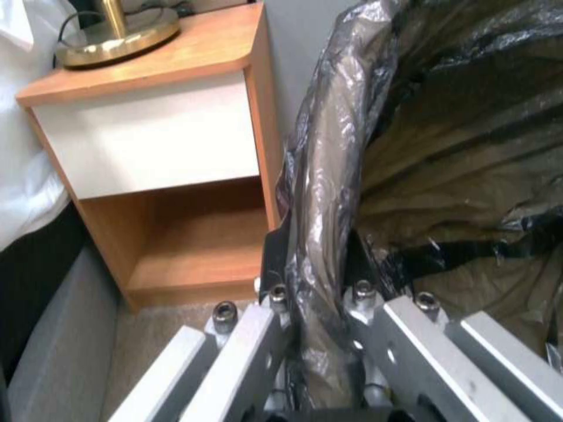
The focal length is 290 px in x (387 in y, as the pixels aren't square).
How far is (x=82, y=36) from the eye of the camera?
0.537 metres

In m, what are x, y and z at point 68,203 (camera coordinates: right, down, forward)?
(-0.412, -0.014, 0.572)

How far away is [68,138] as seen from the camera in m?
0.493

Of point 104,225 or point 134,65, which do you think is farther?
point 104,225

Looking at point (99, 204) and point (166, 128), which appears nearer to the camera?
point (166, 128)

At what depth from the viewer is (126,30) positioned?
526mm

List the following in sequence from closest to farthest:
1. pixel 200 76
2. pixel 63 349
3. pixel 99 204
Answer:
pixel 200 76 < pixel 63 349 < pixel 99 204

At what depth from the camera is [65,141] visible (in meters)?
0.496

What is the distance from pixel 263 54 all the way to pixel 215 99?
0.187m

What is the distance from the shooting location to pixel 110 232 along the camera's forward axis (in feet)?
2.155

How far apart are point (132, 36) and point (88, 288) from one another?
38.3 centimetres

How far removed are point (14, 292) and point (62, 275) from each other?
0.098m

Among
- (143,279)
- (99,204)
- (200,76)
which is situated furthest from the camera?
(143,279)

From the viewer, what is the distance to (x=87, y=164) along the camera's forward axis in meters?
0.520

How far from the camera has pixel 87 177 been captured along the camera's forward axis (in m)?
0.534

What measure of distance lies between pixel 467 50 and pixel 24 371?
60.6 cm

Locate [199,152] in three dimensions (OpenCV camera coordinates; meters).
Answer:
(-0.136, -0.078, 0.498)

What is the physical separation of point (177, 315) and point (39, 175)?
359 millimetres

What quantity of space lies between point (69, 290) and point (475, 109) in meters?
0.647

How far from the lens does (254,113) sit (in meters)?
0.465

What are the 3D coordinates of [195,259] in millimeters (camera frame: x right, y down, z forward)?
(-214, 88, 748)

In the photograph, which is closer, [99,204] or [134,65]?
[134,65]

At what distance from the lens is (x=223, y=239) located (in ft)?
2.572
